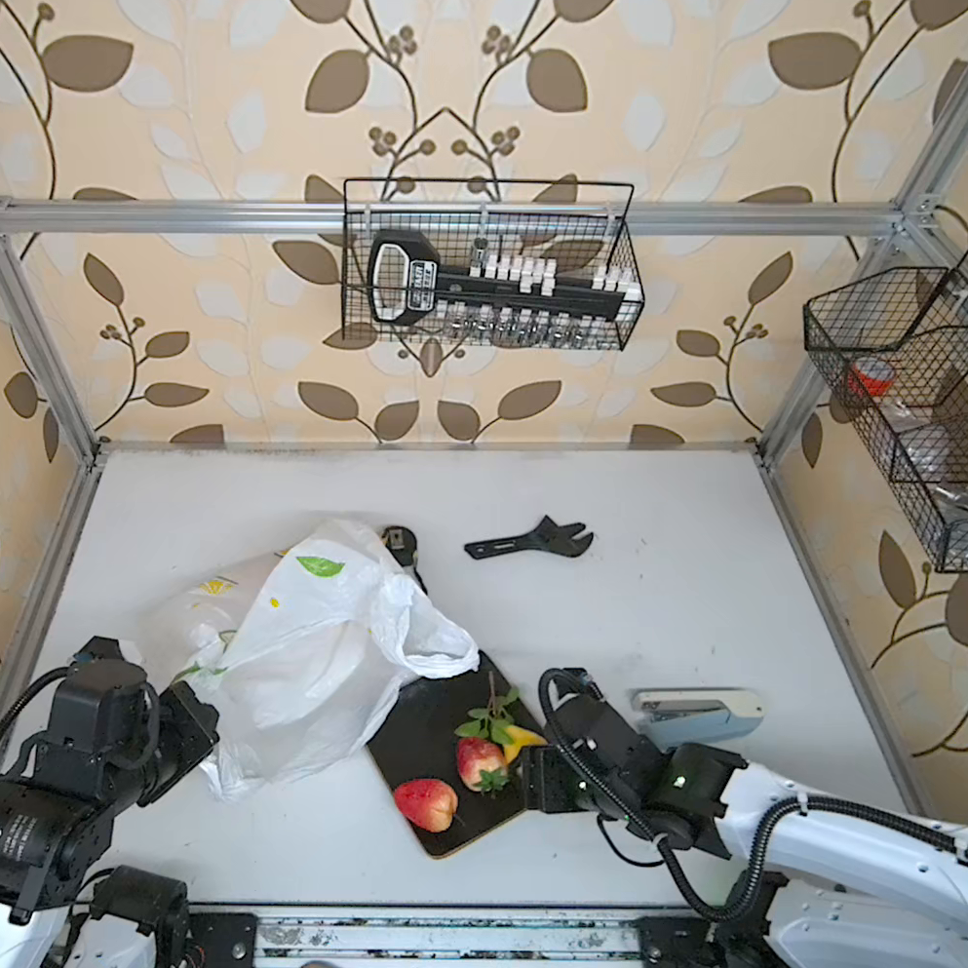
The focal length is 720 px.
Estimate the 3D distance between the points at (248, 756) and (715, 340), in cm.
90.5
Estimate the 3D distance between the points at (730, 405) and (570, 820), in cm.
74.9
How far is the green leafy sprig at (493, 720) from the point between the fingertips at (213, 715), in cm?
33.3
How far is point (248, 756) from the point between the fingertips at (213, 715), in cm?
8.5
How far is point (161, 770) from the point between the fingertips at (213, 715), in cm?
13.6
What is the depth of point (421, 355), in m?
1.127
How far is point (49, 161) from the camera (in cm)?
90.7
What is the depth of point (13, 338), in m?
1.063
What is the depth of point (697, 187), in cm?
91.9
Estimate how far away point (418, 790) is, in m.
0.826
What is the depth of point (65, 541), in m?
1.165
